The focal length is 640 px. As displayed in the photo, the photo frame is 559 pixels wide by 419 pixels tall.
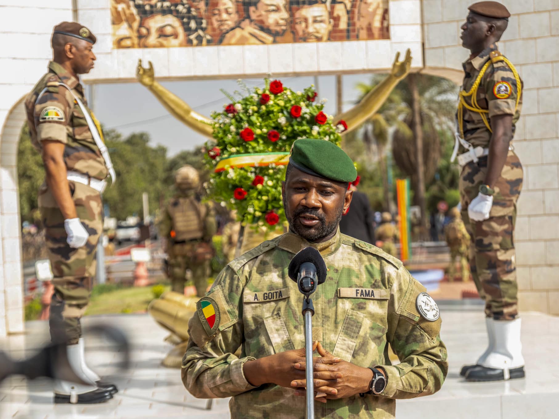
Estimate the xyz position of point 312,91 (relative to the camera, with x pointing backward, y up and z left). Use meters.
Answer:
(-5.15, 0.95, -0.27)

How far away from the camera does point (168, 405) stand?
15.3ft

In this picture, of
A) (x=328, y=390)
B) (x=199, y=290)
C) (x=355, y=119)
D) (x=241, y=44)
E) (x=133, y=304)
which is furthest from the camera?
(x=133, y=304)

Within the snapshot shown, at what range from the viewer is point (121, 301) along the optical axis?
16.8 m

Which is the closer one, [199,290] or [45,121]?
[45,121]

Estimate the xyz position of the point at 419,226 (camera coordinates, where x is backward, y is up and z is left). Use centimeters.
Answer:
(-3581, -97, -783)

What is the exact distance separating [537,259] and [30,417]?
595 centimetres

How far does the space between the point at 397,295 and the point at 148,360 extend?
15.0ft

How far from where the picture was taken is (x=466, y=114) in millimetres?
5054

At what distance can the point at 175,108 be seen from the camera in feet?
19.1

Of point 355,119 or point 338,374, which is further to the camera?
point 355,119

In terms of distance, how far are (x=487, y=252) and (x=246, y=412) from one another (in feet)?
10.5

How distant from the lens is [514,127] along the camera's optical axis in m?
5.02

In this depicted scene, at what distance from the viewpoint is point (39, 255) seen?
78.4 feet

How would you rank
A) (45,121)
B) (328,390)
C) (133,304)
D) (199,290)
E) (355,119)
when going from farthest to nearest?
(133,304)
(199,290)
(355,119)
(45,121)
(328,390)

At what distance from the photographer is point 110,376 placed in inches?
187

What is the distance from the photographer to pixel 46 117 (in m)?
4.63

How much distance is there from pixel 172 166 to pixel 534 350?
62184 millimetres

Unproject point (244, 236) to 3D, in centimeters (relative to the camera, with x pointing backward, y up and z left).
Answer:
(-520, -22, 28)

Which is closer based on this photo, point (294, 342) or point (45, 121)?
point (294, 342)

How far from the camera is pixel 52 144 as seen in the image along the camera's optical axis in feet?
15.2

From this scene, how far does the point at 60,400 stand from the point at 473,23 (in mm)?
4241

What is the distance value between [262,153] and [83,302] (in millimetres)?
1726
